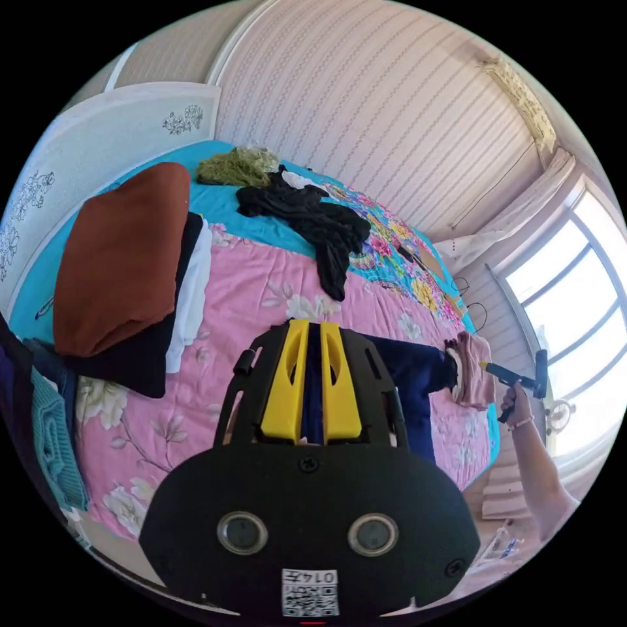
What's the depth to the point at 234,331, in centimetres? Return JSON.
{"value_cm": 37.9}
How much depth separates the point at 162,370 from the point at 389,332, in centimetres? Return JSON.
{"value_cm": 36.8}
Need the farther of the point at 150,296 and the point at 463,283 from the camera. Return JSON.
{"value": "point at 463,283"}
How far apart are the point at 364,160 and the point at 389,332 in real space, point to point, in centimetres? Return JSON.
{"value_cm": 150.4}
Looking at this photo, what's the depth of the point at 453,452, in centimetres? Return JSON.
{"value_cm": 47.3}
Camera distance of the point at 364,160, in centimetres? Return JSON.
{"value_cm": 116.6}
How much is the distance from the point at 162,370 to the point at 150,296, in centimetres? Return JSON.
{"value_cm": 13.3}
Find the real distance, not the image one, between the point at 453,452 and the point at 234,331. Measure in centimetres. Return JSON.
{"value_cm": 86.7}
